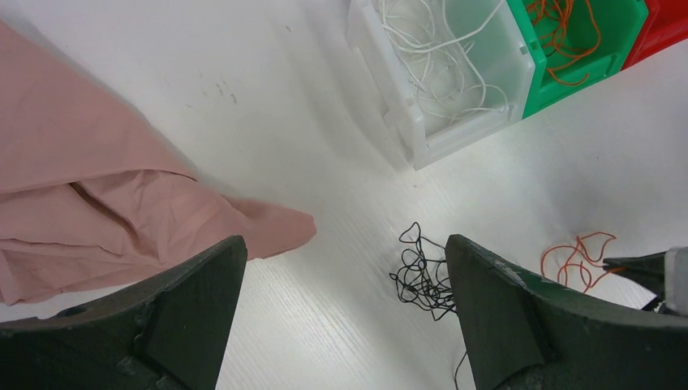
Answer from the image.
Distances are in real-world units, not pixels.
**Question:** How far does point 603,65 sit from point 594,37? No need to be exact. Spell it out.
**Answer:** Three centimetres

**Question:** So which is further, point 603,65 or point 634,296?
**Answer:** Point 634,296

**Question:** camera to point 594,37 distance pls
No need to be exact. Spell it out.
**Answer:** Thirty-five centimetres

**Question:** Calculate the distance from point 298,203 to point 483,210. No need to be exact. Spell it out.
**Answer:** Twenty centimetres

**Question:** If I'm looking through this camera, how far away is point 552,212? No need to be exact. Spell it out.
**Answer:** Thirty-eight centimetres

